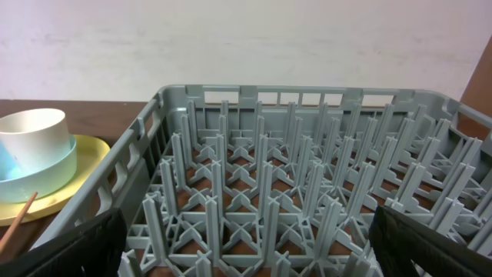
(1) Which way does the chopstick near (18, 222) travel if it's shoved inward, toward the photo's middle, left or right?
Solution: right
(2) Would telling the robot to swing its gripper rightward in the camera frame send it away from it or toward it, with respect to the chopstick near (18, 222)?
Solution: away from it
